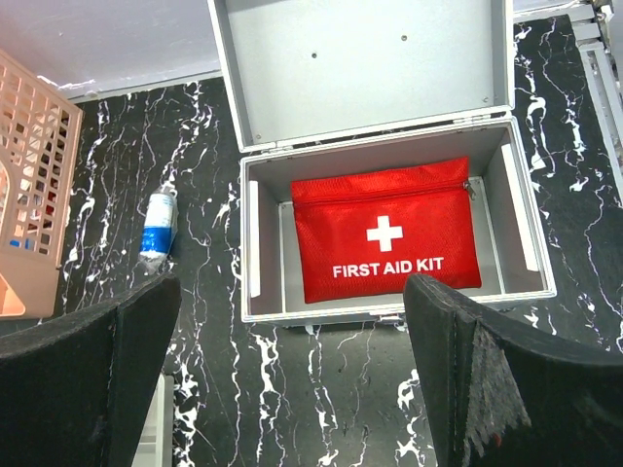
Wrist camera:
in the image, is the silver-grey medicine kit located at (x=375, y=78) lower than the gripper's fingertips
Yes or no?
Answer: No.
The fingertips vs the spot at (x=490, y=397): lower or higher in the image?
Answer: In the image, the fingertips appear higher than the spot at (x=490, y=397).
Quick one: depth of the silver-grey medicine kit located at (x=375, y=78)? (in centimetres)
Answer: That's 37.1cm.
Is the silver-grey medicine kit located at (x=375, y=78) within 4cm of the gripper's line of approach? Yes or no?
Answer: no
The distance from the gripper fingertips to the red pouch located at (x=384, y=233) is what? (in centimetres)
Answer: It's 26.3cm.
